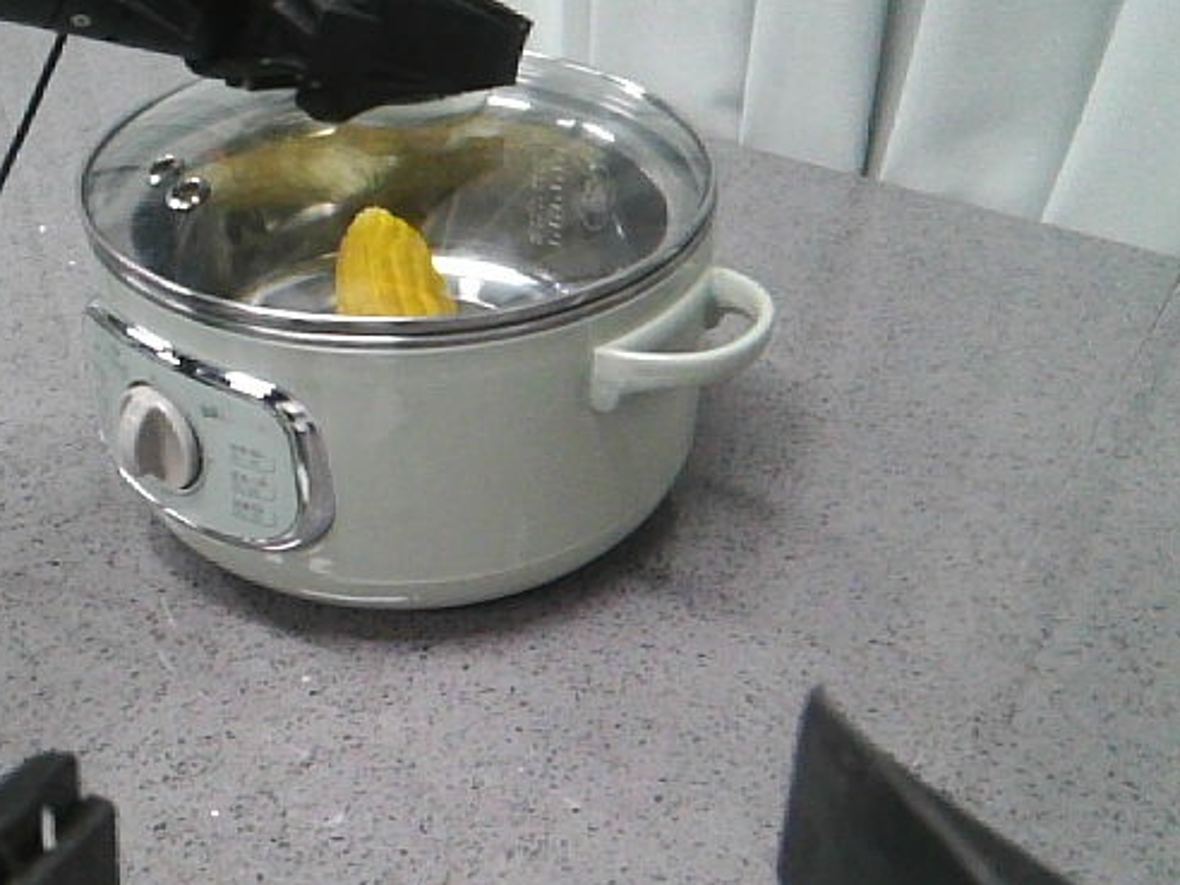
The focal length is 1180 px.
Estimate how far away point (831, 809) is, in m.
0.103
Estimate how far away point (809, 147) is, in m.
0.758
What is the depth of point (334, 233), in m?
0.548
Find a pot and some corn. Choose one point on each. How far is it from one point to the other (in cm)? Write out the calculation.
Pot: pixel (396, 461), depth ≈ 38.9 cm
Corn: pixel (387, 279), depth ≈ 47.6 cm
Gap across the image ≈ 7.7 cm
Depth gap = 47.6 − 38.9 = 8.7 cm
Distance = √(gap across the image² + depth gap²) = √(7.7² + 8.7²) = 11.6 cm
